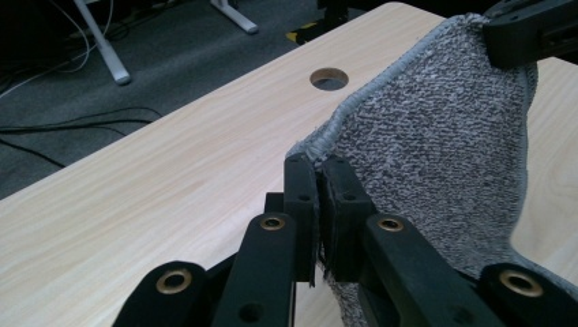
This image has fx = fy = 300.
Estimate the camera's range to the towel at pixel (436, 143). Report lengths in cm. The depth is 13.1cm.
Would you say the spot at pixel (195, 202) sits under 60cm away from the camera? yep
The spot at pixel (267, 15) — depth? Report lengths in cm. Somewhere near 187.7cm.
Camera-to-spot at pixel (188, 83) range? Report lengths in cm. Estimated at 145.4cm.
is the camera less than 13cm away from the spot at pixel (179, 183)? nope
